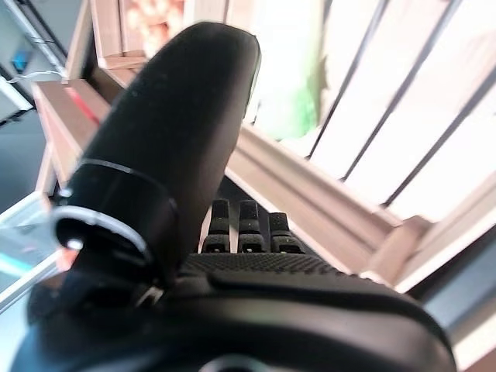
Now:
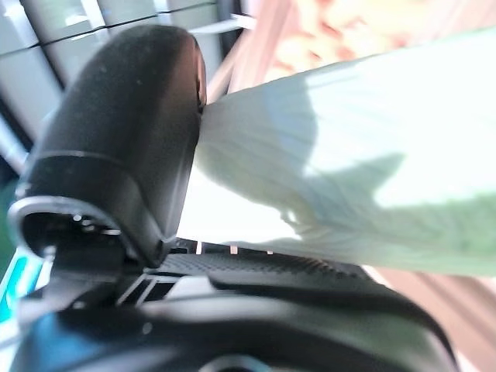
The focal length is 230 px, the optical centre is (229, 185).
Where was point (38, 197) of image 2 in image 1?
moved
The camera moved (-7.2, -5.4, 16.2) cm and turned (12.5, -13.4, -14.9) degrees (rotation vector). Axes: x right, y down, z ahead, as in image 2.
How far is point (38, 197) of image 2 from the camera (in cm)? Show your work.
Match in image 1: it moved, so can't triangulate
Estimated depth ≈ 4.6 cm
